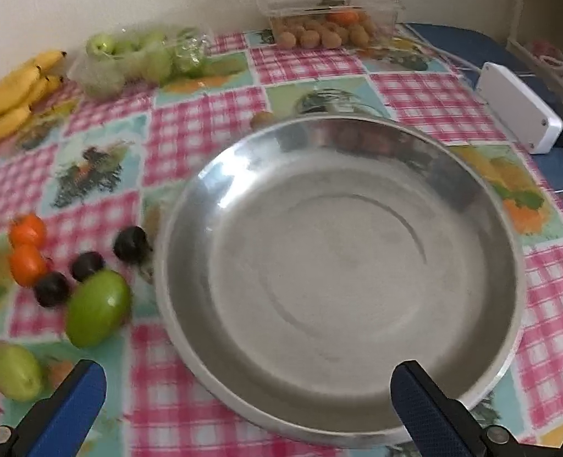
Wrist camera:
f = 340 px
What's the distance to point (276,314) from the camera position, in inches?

8.0 inches.

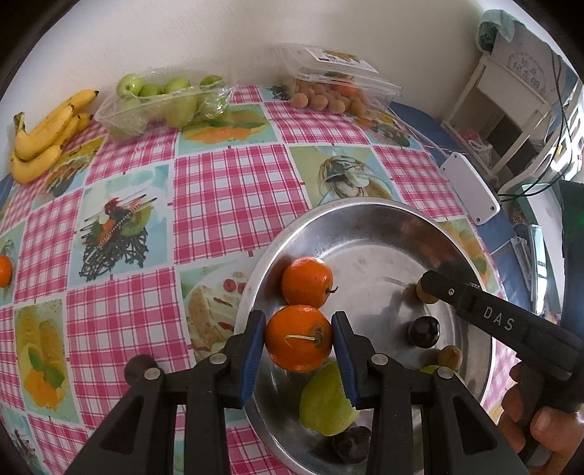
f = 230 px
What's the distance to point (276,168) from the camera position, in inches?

8.6 inches.

